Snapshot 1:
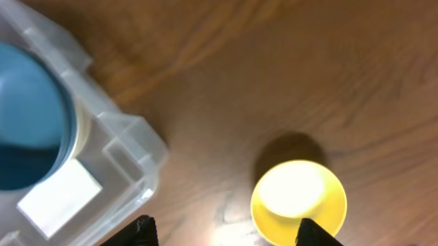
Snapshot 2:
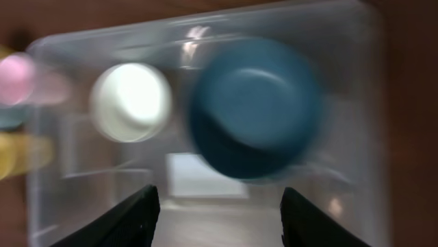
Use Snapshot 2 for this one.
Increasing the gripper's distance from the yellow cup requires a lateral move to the right.
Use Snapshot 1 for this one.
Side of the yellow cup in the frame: right.
